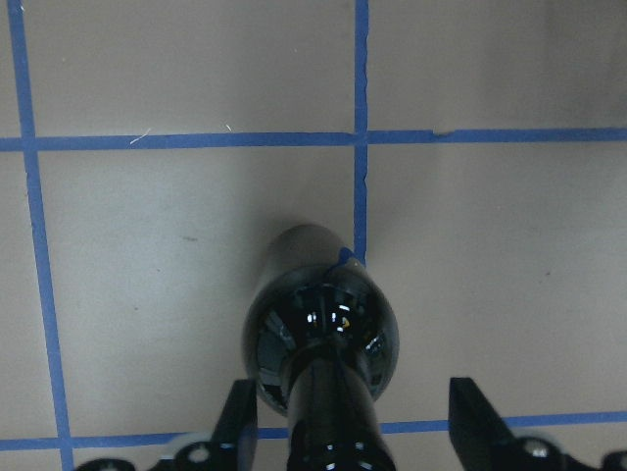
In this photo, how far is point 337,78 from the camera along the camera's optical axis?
0.33 meters

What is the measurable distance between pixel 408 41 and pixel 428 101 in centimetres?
4.5

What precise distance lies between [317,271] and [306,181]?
14.9 cm

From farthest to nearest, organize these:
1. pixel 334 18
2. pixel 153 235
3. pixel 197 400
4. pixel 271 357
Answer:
pixel 197 400
pixel 153 235
pixel 334 18
pixel 271 357

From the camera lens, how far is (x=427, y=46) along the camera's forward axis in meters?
0.33

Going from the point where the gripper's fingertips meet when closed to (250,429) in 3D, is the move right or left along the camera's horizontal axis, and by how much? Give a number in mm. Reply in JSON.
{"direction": "left", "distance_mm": 33}

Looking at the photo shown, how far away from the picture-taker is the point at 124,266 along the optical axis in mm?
347

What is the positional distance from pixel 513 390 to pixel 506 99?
0.24m

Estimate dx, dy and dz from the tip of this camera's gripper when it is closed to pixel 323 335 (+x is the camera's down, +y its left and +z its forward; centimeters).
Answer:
(-1.8, 0.9, 2.1)

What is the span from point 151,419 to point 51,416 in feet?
0.26

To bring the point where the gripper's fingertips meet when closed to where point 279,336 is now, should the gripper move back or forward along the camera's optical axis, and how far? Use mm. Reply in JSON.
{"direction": "forward", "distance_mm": 30}

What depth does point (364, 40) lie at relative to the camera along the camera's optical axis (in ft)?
1.07

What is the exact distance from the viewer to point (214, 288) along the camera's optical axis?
35.4cm

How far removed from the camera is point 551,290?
1.205ft

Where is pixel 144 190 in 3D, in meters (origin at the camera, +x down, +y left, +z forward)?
(-0.033, 0.129, 0.338)

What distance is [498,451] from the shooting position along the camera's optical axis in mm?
115

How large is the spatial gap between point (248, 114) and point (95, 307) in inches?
7.49

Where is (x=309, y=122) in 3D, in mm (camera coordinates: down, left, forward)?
(-83, 6, 335)

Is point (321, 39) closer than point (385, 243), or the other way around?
point (321, 39)

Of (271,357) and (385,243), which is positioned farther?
(385,243)

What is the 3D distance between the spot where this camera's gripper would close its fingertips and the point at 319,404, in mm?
28

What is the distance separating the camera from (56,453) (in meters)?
0.37

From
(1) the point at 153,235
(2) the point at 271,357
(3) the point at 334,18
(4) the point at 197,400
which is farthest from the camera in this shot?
(4) the point at 197,400

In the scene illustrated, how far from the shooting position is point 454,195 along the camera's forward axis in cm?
35.0

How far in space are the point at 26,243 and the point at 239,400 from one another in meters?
0.29

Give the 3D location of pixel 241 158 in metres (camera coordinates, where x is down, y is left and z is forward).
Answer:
(-0.057, 0.057, 0.337)
